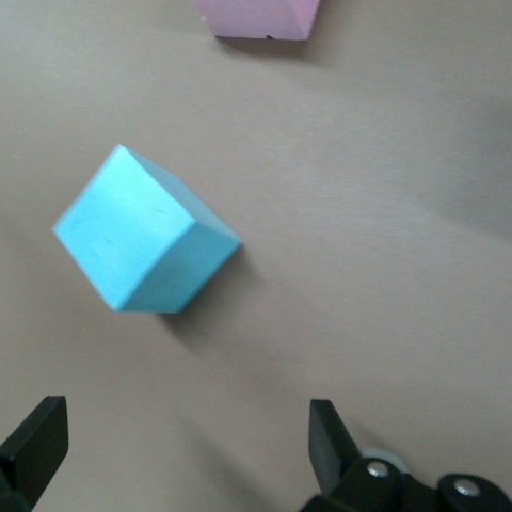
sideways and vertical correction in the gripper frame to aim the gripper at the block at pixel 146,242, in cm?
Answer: You'd move 2.3cm to the left and 6.3cm up.
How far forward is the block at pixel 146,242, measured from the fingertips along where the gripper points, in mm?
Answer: Around 39mm to go.
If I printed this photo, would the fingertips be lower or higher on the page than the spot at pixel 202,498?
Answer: The fingertips are higher in the photo.
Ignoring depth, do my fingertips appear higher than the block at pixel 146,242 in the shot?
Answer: No.
